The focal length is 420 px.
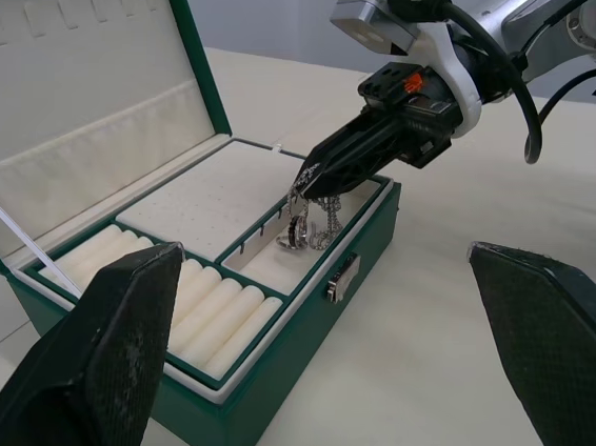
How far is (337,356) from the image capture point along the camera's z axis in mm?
260

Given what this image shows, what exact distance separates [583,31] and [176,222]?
0.280 metres

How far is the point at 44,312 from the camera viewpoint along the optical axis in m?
0.226

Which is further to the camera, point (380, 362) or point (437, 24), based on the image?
point (380, 362)

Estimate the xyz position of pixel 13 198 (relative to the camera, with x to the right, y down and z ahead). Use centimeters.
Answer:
(-17.6, -1.5, 24.8)

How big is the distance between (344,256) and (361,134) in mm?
75

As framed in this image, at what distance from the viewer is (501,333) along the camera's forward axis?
0.292 ft

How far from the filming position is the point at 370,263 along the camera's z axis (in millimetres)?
301

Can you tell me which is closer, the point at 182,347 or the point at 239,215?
the point at 182,347

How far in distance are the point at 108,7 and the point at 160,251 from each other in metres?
0.269

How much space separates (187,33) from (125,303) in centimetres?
32.0

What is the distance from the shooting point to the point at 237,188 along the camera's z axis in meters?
0.305

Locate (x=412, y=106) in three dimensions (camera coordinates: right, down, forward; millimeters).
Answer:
(65, -67, 235)

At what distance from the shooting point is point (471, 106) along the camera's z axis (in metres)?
0.230

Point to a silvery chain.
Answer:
[334, 214]

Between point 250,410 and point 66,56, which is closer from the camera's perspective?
point 250,410

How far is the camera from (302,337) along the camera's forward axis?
22.4cm

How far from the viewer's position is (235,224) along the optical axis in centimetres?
27.2
